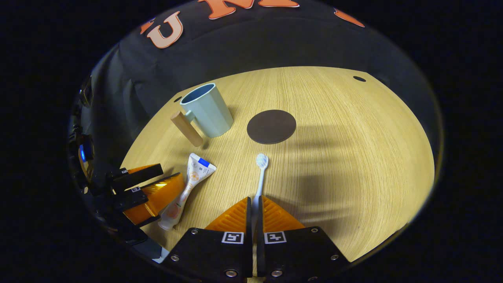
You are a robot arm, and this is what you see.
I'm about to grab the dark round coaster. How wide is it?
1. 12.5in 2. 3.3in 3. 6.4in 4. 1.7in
2

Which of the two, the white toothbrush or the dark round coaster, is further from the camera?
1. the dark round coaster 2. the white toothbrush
1

